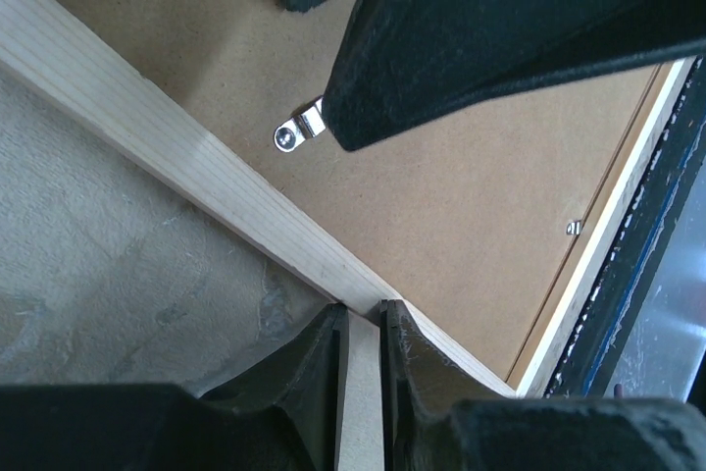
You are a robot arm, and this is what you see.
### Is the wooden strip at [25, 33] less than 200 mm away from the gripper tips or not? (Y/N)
Y

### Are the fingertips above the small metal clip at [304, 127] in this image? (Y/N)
N.

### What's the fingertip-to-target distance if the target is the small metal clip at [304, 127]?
Something like 65 mm.

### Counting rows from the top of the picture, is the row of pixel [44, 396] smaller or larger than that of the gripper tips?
The row number is larger for pixel [44, 396].

